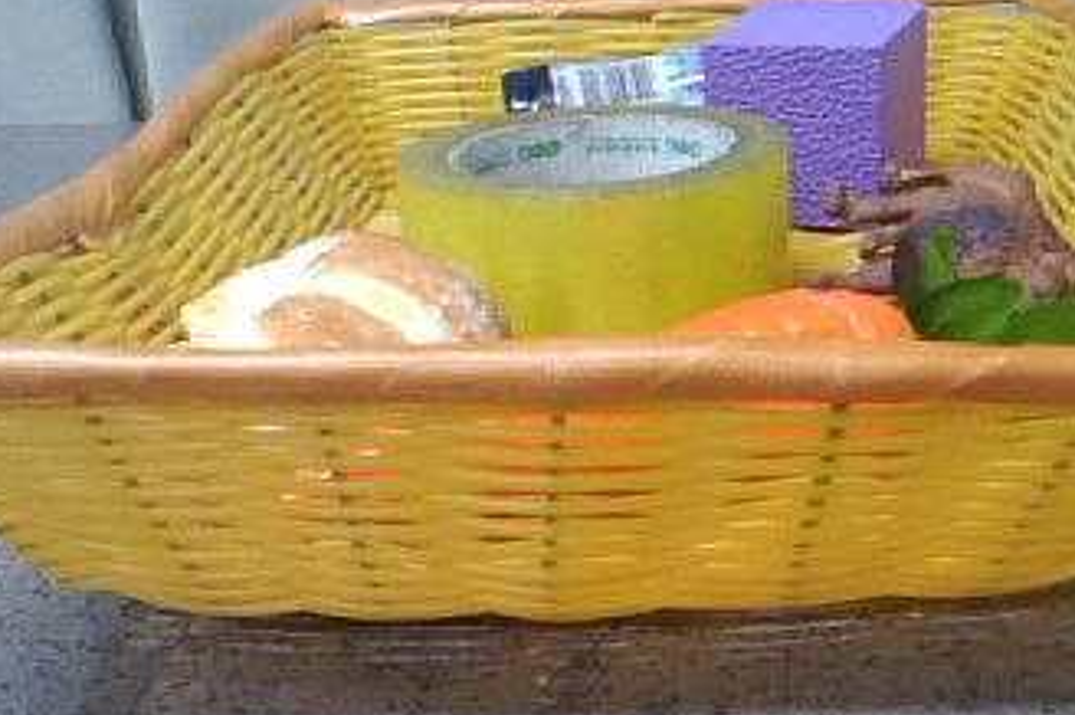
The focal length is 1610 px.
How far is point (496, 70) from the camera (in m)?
0.60
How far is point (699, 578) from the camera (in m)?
0.29
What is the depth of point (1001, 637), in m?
0.31
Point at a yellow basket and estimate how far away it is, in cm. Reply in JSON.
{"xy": [611, 506], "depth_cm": 27.4}
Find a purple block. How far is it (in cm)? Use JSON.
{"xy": [824, 77], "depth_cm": 50.7}
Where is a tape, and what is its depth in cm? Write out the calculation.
Pixel: (594, 214)
Edge pixels: (403, 228), (789, 210)
Apparent span = sqrt((789 - 403)^2 + (228 - 210)^2) = 386 px
Physical span: about 10.4 cm
Distance from the camera = focal length * physical span / apparent span = 1610 * 10.4 / 386 = 43.4 cm
